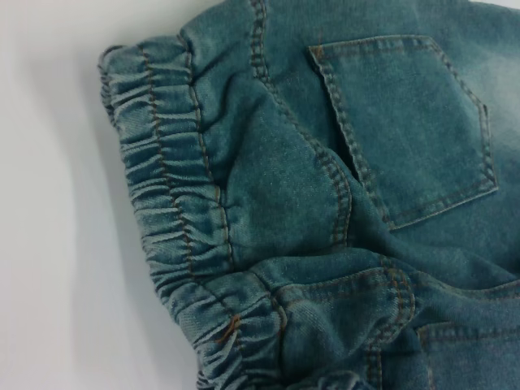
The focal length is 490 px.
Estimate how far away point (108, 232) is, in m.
0.217
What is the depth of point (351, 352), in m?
0.235
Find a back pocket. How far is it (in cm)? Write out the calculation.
Position in the image: (412, 123)
Opposite edges: (381, 37), (448, 209)
Apparent size = √((448 − 381)² + (209 − 37)²) = 185 px
Physical size ≈ 12.0 cm
Distance = focal length × physical size ÷ apparent size = 490 × 12.0 ÷ 185 = 31.8 cm
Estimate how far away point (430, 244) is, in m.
0.292
